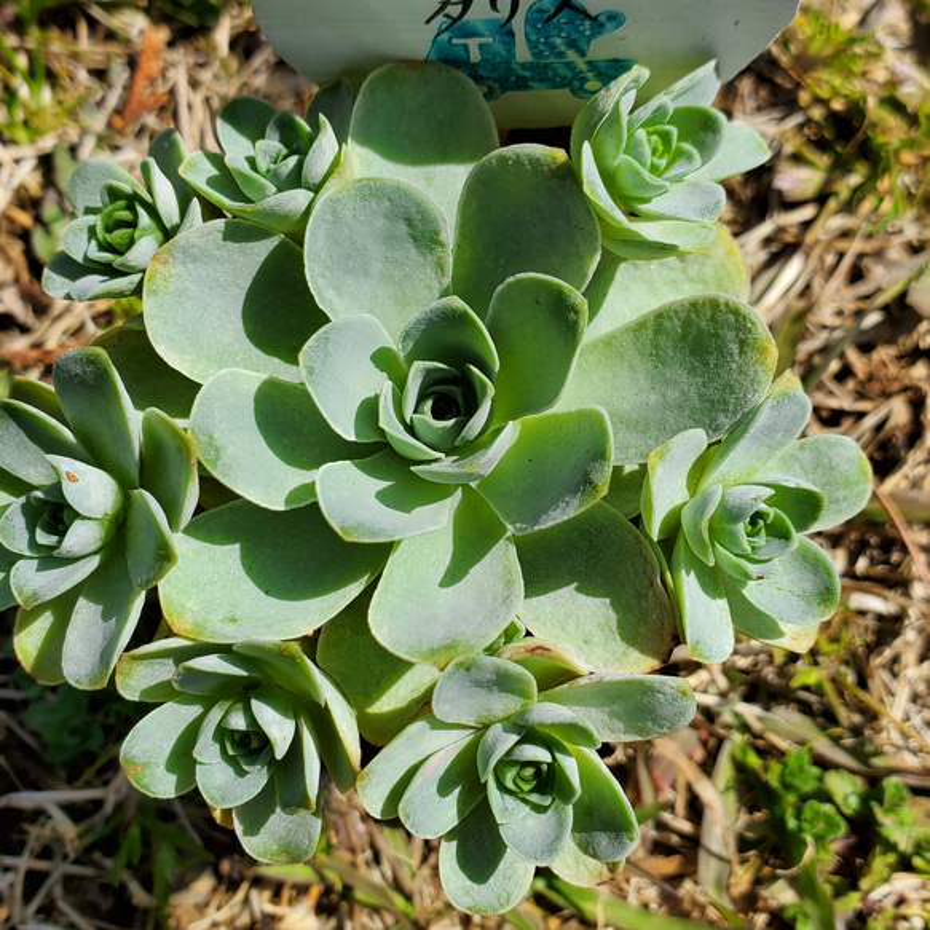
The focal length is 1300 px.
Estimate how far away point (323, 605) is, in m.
0.229
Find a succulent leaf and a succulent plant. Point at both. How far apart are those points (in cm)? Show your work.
Succulent leaf: pixel (262, 575), depth ≈ 22.9 cm
Succulent plant: pixel (415, 466), depth ≈ 21.8 cm
Difference across the image ≈ 3.3 cm
Depth difference = 22.9 - 21.8 = 1.1 cm
Distance = sqrt(difference across the image^2 + depth difference^2) = sqrt(3.3^2 + 1.1^2) = 3.5 cm
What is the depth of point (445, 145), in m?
0.245
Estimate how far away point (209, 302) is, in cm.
23.2
